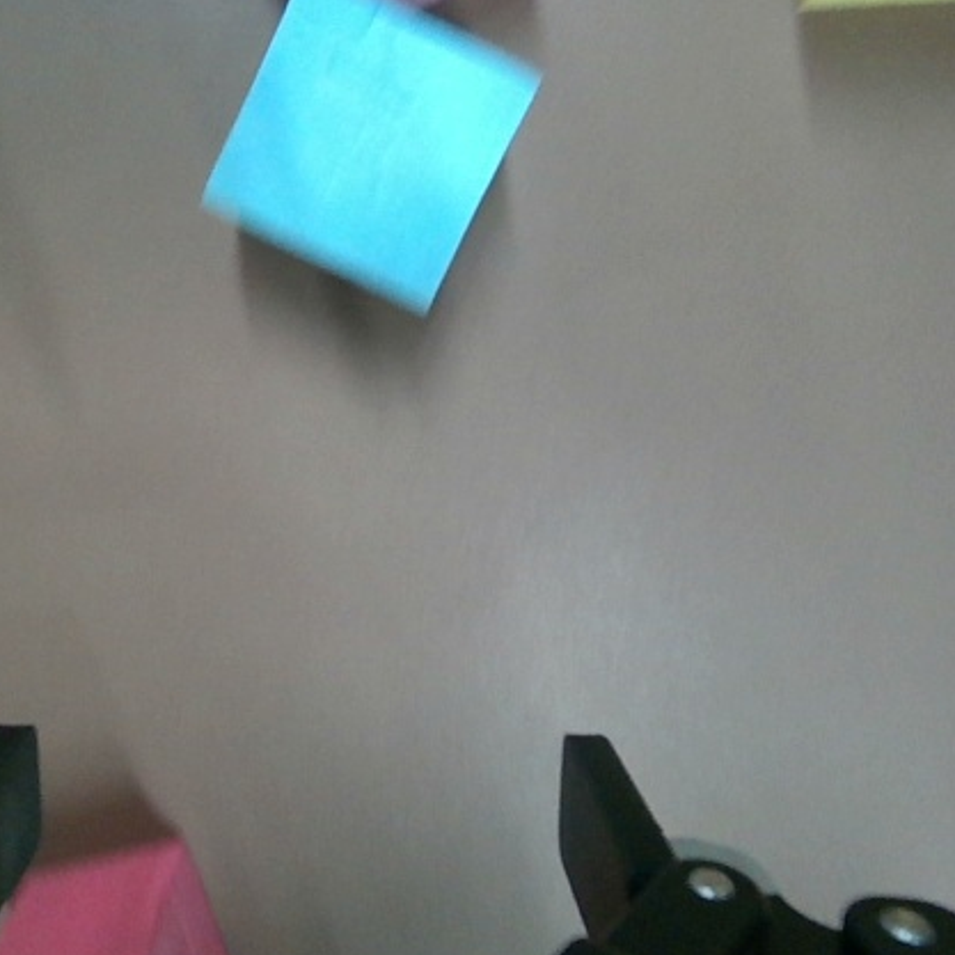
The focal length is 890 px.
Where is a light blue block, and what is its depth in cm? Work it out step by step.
Location: (374, 131)
Endpoints: (254, 80), (482, 193)
Size in pixels = √((482 − 254)² + (193 − 80)²) = 254 px
True size ≈ 6.0 cm
Distance = focal length × true size ÷ size in pixels = 890 × 6.0 ÷ 254 = 21.0 cm
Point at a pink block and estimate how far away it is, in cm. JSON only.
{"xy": [124, 917], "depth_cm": 27.5}
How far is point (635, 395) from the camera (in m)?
0.28
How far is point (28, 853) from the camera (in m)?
0.15
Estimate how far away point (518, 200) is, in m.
0.27
